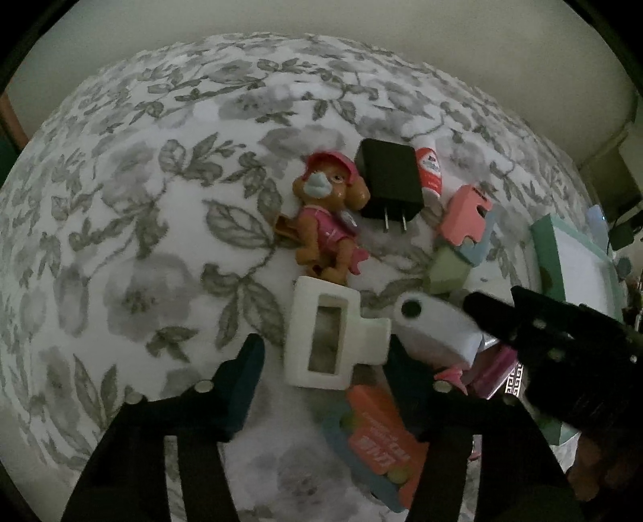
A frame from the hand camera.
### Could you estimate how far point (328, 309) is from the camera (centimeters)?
Its depth is about 13.9 centimeters.

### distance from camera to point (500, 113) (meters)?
Maybe 0.275 meters.

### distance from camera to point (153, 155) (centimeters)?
About 15.8 centimeters from the camera.

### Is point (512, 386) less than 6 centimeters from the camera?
nope

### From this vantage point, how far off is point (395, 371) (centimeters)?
9.3 centimeters from the camera.

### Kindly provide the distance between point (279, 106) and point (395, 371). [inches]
Somewhere around 8.9 inches.

